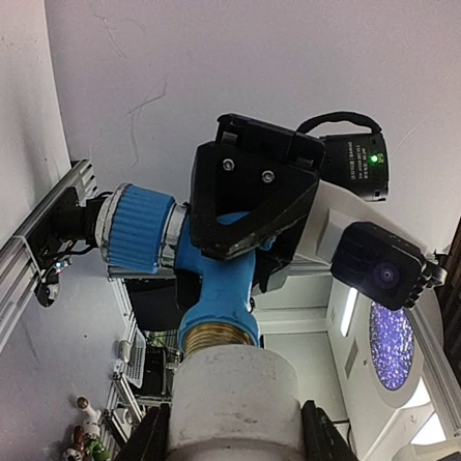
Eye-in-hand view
**Question:** If the robot picked up the ribbed blue knob and carried it over to the white fitting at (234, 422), would it move up or down in the image?
**Answer:** down

**Question:** Is the ribbed blue knob too wide for the robot's fingers, which open to 5 centimeters?
**Answer:** No

**Question:** Direction check: does moving the white fitting to the ribbed blue knob mean going left or right in the image?
**Answer:** left

**Question:** Looking at the ribbed blue knob, would the white fitting have to come closer to the camera or go farther from it to end up there?
**Answer:** farther

